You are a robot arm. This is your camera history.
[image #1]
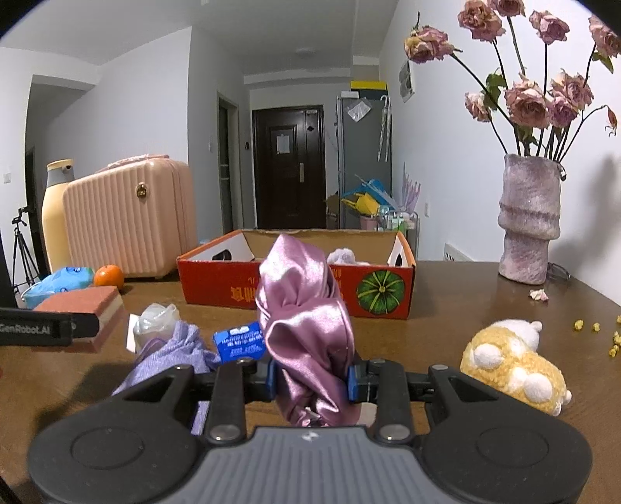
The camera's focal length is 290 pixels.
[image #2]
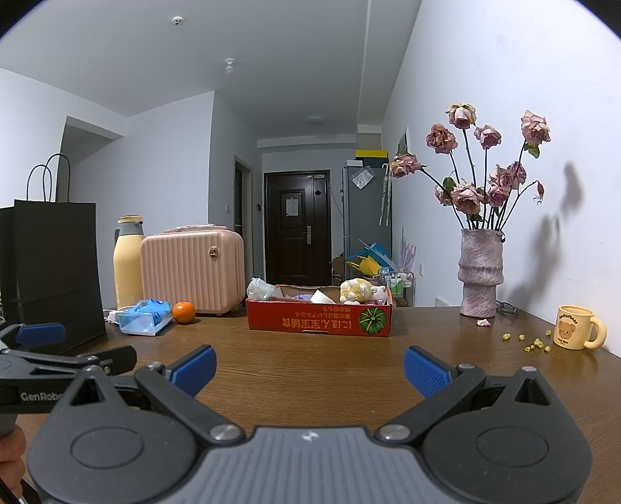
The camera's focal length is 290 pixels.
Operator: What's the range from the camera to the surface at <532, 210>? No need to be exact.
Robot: Relative to the camera, the surface at <532, 210> sits at a depth of 671 mm.
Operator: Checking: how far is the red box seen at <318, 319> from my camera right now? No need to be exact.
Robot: In this image, the depth of the red box seen at <318, 319> is roughly 626 mm.
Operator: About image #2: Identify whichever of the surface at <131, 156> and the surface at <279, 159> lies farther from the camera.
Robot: Out of the surface at <131, 156> and the surface at <279, 159>, the one further from the camera is the surface at <279, 159>.
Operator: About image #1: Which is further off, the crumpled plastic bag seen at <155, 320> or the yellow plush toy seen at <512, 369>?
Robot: Between the crumpled plastic bag seen at <155, 320> and the yellow plush toy seen at <512, 369>, the greater distance from the camera belongs to the crumpled plastic bag.
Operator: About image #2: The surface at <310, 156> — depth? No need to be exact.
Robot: The surface at <310, 156> lies at roughly 4829 mm from the camera.
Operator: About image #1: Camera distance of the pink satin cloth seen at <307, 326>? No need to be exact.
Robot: Judging by eye, the pink satin cloth seen at <307, 326> is 107 mm from the camera.
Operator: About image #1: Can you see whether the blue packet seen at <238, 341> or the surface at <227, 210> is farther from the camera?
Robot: Given the blue packet seen at <238, 341> and the surface at <227, 210>, the farther one from the lens is the surface at <227, 210>.
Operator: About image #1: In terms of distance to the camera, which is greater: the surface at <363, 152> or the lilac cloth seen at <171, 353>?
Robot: Out of the surface at <363, 152> and the lilac cloth seen at <171, 353>, the one further from the camera is the surface at <363, 152>.
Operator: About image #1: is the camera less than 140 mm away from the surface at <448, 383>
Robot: yes
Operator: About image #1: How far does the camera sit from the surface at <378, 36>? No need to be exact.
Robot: The picture puts the surface at <378, 36> at a depth of 2233 mm.
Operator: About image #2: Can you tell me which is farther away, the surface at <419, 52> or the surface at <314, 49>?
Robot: Of the pair the surface at <419, 52> and the surface at <314, 49>, the one farther out is the surface at <314, 49>.
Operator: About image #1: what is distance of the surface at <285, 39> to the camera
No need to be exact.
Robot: The surface at <285, 39> is at a depth of 2605 mm.
